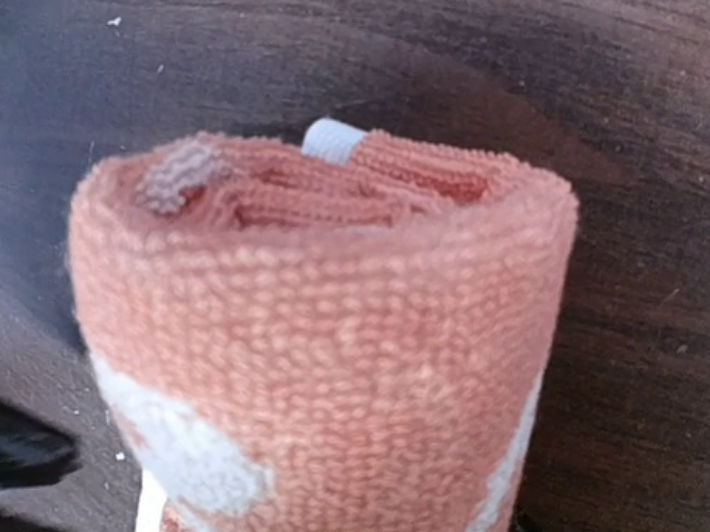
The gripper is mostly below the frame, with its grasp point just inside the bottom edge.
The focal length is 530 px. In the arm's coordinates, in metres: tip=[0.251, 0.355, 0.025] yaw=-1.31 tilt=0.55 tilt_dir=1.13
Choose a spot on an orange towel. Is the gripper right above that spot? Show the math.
Orange towel: at (317, 330)
Where the gripper would land: (406, 497)
Offset right in the image ≈ 0.017 m, after correcting for the viewing angle (in raw pixels, the point is left of the landing spot)
Offset up in the image ≈ 0.051 m
Image right, in the arm's axes = (cos(yaw), sin(yaw)) = (cos(-1.31), sin(-1.31)) = (0.258, -0.966)
Image up, in the arm's axes = (-sin(yaw), cos(yaw)) = (0.966, 0.258)
Move = offset right × image right + offset up × image up = 0.017 × (0.258, -0.966) + 0.051 × (0.966, 0.258) = (0.054, -0.003) m
Goal = tip + move = (0.251, 0.355) + (0.054, -0.003) = (0.305, 0.352) m
Length of the move = √(0.054² + (-0.003)²) = 0.054 m
Lined up (within 0.02 m)? 0.054 ≥ 0.02, so no
